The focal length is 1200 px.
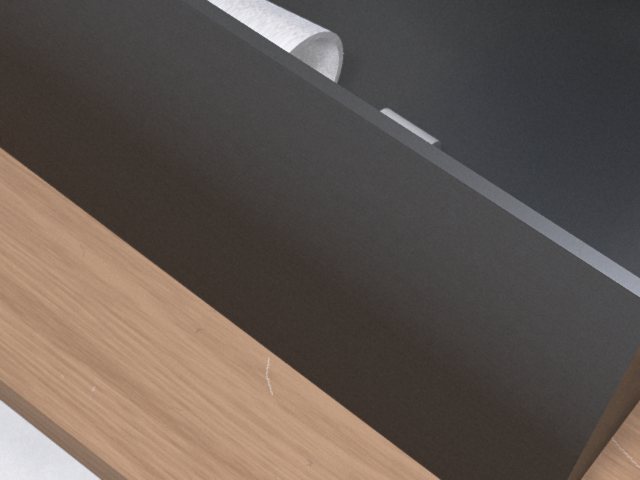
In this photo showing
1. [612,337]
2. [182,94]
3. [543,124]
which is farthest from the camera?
[543,124]

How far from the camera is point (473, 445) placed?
16.24 inches

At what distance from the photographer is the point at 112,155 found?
45.3 centimetres

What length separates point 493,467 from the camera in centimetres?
41.3

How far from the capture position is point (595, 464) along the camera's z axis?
1.495 ft

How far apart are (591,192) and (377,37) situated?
127 mm

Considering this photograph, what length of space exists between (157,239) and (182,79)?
0.114 metres

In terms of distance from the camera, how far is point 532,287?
326 millimetres

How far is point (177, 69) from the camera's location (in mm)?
377

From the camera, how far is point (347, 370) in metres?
0.440

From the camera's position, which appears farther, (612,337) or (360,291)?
(360,291)

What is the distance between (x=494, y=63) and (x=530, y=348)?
24.7 centimetres

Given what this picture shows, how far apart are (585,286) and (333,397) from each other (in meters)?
0.176

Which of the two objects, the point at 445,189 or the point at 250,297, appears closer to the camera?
the point at 445,189

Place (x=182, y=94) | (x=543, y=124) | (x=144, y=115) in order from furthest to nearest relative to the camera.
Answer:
(x=543, y=124) → (x=144, y=115) → (x=182, y=94)

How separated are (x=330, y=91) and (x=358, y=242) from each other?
0.197 feet

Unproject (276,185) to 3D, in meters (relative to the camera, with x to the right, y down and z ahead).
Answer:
(-0.014, -0.017, 0.384)

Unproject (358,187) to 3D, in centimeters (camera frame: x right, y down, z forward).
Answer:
(1.1, -1.5, 35.1)

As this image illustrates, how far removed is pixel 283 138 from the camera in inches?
14.22

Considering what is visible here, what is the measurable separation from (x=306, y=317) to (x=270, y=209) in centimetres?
5.4

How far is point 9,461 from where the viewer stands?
3.622 feet

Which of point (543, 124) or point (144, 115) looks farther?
point (543, 124)

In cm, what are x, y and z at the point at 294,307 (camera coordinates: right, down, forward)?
(-0.9, 2.4, 43.5)
